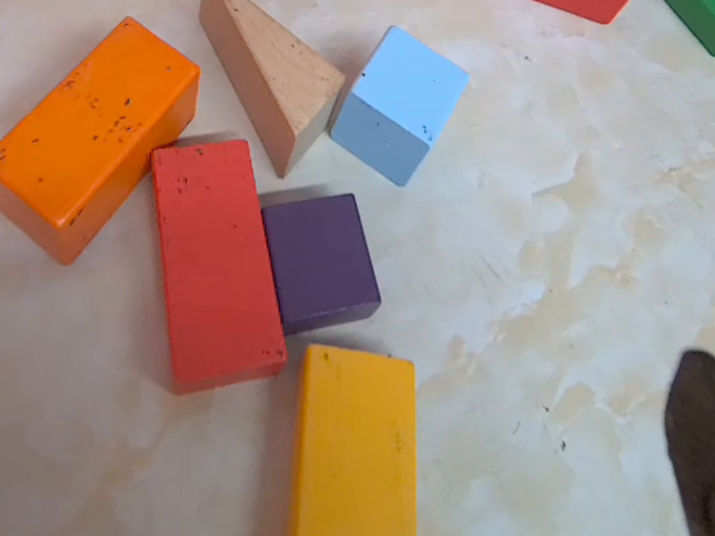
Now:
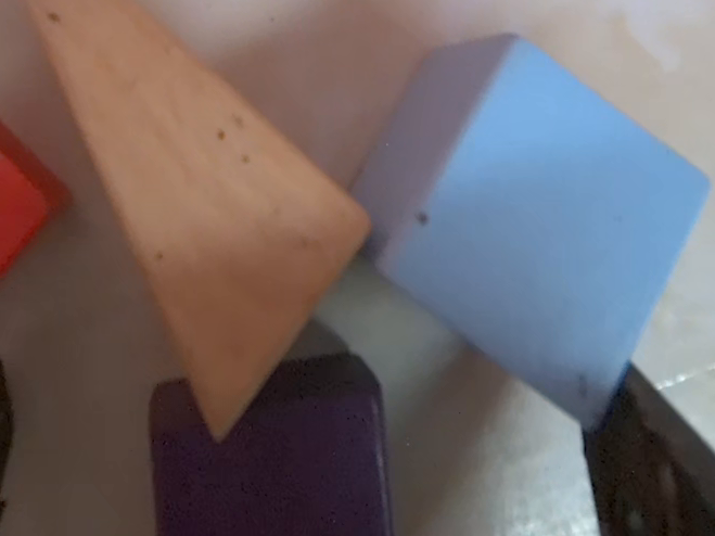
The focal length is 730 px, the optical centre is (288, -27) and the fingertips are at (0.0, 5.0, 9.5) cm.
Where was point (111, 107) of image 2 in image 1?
[255, 36]
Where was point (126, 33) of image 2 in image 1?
[259, 15]
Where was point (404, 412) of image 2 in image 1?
[367, 209]
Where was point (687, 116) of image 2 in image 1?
[485, 105]
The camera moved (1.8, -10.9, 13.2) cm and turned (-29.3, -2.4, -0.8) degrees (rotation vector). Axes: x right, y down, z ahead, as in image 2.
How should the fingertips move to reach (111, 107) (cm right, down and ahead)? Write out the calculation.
Match in image 1: (255, 36)
Lens distortion: small
With the camera's turn undone = (255, 36) rotated by (29.3, 2.4, 0.8) degrees = (287, -358)
Disparity in y = -358 - 107 = -465 px
Pixels from centre = -358 - (-27) = -331 px
Depth = (focal length * move down - pixels from centre * move ahead) / disparity = (730 * (-10.9) - (-331) * 13.2) / (-465) = (-7957 - (-4369.2)) / (-465) = -3587.8 / (-465) = 7.7 cm
Right of the camera = (x - centre x) * depth / focal length = (111 - 288) * 7.7 / 730 = -1.9 cm
Down from the camera = (y - centre y) * depth / focal length = (107 - (-27)) * 7.7 / 730 = 1.4 cm
Offset = (right, down, depth) - fingertips = (-1.9, 1.4, 7.7) - (0.0, 5.0, 9.5) = (-1.9, -3.6, -1.8) cm
If I closed now, would that point be between the fingertips? no
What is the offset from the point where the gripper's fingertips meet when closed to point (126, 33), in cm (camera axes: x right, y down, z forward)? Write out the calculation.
Match in image 1: (259, 15)
Lens distortion: small
With the camera's turn undone = (259, 15) rotated by (29.3, 2.4, 0.8) degrees = (291, -383)
Disparity in y = -383 - 33 = -416 px
Pixels from centre = -383 - (-27) = -356 px
Depth = (focal length * move down - pixels from centre * move ahead) / disparity = (730 * (-10.9) - (-356) * 13.2) / (-416) = (-7957 - (-4699.2)) / (-416) = -3257.8 / (-416) = 7.8 cm
Right of the camera = (x - centre x) * depth / focal length = (126 - 288) * 7.8 / 730 = -1.7 cm
Down from the camera = (y - centre y) * depth / focal length = (33 - (-27)) * 7.8 / 730 = 0.6 cm
Offset = (right, down, depth) - fingertips = (-1.7, 0.6, 7.8) - (0.0, 5.0, 9.5) = (-1.7, -4.4, -1.7) cm
If I closed now, would that point be between the fingertips? no
